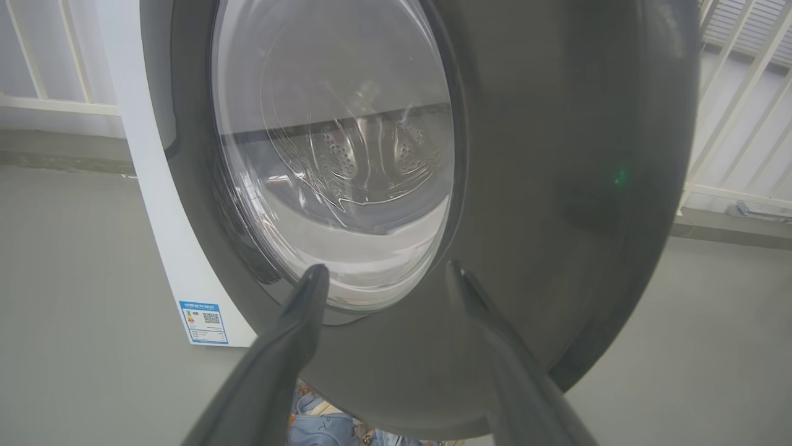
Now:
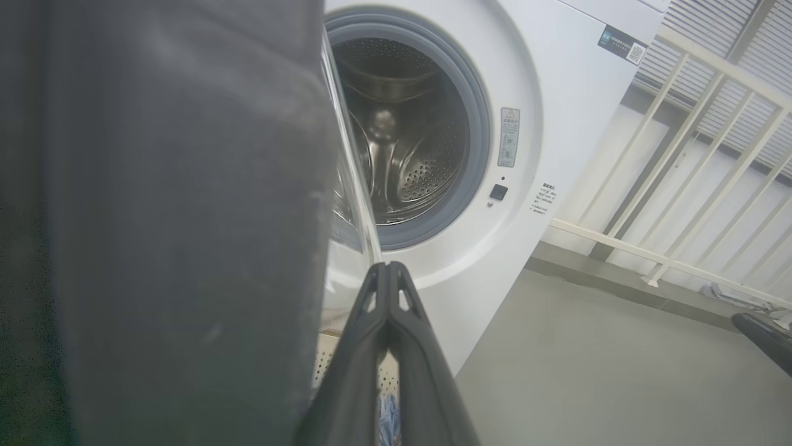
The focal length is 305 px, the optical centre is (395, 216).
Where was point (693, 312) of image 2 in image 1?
[723, 234]
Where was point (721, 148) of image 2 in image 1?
[732, 56]
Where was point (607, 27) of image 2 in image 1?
out of view
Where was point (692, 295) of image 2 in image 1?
[718, 217]
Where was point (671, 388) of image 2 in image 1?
[710, 316]
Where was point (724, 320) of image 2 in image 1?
[755, 237]
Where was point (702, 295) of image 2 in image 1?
[729, 215]
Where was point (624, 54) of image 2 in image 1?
out of view
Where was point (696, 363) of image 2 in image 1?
[733, 286]
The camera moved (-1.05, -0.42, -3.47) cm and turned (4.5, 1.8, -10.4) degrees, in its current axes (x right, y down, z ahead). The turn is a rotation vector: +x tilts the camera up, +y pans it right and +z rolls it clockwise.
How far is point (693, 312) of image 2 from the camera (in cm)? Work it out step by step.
Same point in image 1: (723, 234)
Lens distortion: too large to triangulate
Depth ≈ 123.4 cm
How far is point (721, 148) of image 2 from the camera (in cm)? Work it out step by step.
Same point in image 1: (732, 56)
Lens distortion: too large to triangulate
Depth ≈ 109.2 cm
